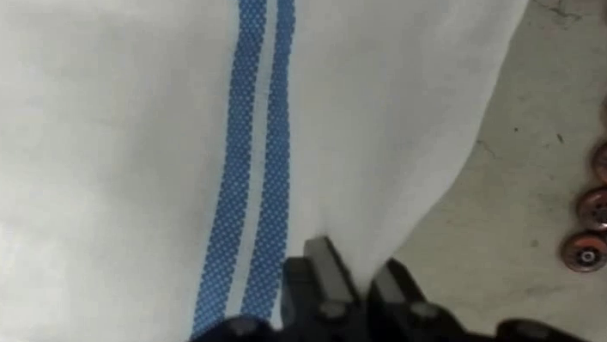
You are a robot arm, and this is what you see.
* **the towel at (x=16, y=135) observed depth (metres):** 0.178
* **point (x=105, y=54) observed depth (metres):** 0.174
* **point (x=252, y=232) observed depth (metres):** 0.178
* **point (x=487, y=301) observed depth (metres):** 1.328
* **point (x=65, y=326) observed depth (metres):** 0.186
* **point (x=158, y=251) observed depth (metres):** 0.183
